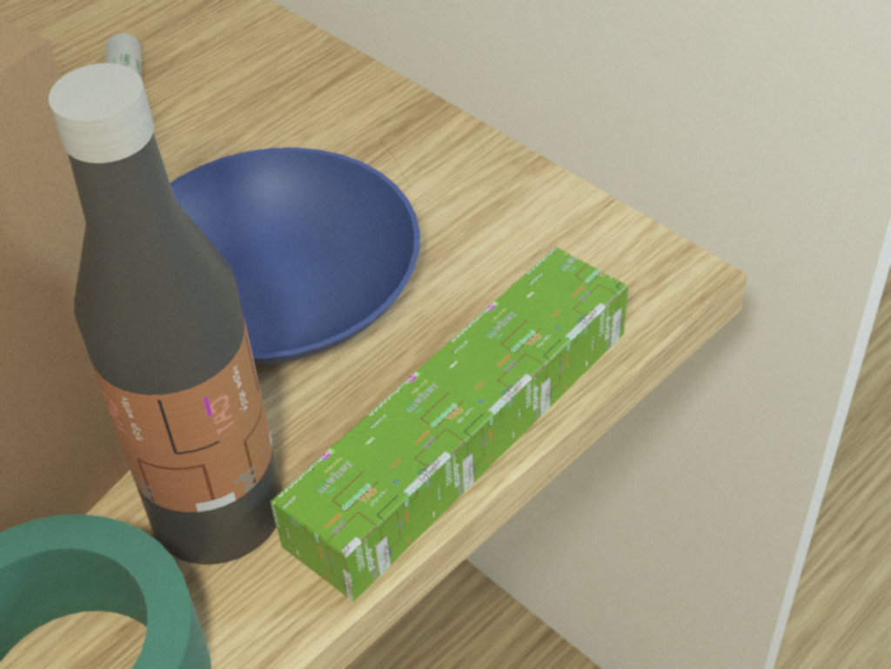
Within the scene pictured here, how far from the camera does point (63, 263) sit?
0.517 meters

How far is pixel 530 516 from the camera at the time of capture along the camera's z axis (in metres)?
1.342

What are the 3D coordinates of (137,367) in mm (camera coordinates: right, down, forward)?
(-111, 12, 479)

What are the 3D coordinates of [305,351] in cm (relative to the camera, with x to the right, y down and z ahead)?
(-6.4, 0.8, 61.2)

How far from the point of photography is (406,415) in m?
0.581

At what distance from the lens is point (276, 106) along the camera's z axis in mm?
789

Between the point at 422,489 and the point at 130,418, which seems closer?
the point at 130,418

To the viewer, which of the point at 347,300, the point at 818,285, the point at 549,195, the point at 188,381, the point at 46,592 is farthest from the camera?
the point at 818,285

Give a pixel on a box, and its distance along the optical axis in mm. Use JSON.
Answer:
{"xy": [449, 422], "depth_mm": 577}

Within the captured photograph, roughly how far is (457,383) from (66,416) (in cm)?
16.8

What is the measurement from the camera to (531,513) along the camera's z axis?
1.338m

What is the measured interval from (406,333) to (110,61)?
0.277 m

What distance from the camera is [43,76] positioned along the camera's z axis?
1.539ft

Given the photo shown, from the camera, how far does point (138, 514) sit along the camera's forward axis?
0.595 metres

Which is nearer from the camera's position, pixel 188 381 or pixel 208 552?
pixel 188 381

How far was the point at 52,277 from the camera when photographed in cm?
51.5

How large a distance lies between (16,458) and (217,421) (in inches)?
3.65

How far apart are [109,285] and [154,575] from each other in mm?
123
